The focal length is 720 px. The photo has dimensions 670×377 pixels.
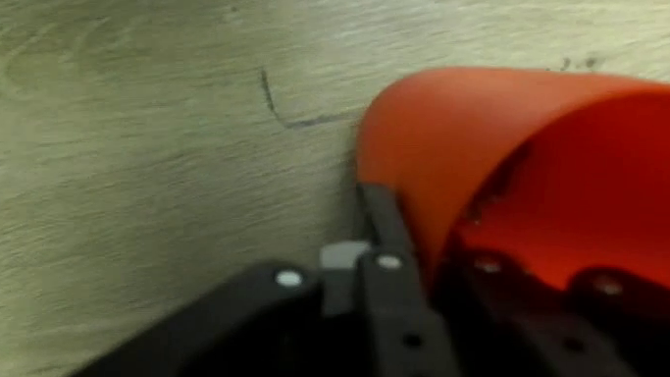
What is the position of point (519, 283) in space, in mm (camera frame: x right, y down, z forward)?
(31, 16, 128)

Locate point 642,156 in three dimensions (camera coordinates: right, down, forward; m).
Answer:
(0.077, -0.008, 0.194)

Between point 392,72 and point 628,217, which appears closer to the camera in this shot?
point 628,217

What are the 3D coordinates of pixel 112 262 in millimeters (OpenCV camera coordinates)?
(-99, 33, 311)

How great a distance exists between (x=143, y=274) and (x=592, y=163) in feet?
0.64

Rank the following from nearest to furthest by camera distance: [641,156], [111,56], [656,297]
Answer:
[656,297] → [641,156] → [111,56]

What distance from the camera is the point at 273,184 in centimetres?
30.9

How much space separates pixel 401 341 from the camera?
0.10m

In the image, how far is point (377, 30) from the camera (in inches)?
11.64

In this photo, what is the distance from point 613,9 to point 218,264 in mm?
196

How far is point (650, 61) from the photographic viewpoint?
312 millimetres

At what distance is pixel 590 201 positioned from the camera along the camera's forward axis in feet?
0.68

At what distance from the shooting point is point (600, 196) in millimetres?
206

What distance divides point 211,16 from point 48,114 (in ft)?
0.26

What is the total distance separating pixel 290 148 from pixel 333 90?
0.099 feet

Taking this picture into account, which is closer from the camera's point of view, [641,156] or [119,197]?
[641,156]

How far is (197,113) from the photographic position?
11.69 inches

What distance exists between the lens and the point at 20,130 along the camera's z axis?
0.953ft

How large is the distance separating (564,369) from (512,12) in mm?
228

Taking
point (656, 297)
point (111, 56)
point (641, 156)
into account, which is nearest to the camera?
point (656, 297)

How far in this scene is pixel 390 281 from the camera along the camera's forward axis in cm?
12.3
